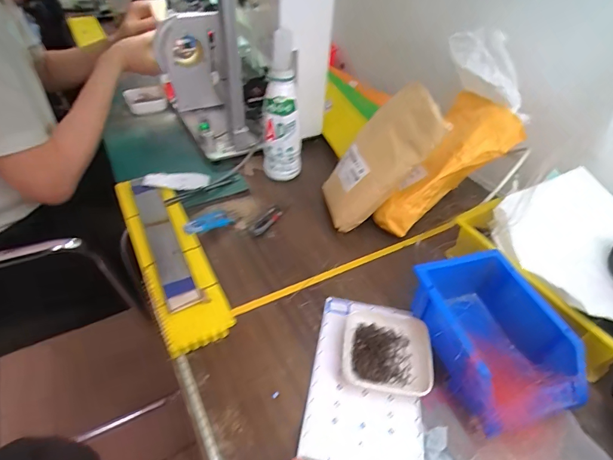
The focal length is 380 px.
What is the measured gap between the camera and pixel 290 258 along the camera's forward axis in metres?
0.565

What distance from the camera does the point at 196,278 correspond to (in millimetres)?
518

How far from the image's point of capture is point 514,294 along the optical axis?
1.447 ft

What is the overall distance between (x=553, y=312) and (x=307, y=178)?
44.2cm

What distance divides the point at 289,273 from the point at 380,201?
0.581 feet

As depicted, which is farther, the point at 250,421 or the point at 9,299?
the point at 9,299

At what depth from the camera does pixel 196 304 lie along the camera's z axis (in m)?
0.481

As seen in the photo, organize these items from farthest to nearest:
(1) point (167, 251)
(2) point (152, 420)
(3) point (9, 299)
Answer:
(2) point (152, 420)
(3) point (9, 299)
(1) point (167, 251)

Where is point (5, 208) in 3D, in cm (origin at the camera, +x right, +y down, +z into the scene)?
(-48.7, -3.5, 62.0)

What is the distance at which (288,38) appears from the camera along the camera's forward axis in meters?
0.599

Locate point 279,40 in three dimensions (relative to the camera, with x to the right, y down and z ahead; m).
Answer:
(-0.041, -0.293, 0.593)

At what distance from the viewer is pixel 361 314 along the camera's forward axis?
0.483 m

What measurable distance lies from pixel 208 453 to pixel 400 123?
466 millimetres

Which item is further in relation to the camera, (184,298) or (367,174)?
(367,174)

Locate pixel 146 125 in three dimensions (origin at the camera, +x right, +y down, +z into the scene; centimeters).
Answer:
(-36.6, -24.0, 87.8)

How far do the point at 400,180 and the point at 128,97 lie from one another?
709 mm

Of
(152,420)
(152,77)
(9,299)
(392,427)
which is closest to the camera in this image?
(392,427)

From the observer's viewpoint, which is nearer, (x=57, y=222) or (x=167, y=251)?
(x=167, y=251)

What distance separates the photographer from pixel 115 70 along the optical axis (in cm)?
83.0

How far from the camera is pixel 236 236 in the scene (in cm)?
59.9

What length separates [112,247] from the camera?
0.726 meters

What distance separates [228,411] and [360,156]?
398mm

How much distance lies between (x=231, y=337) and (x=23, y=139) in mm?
409
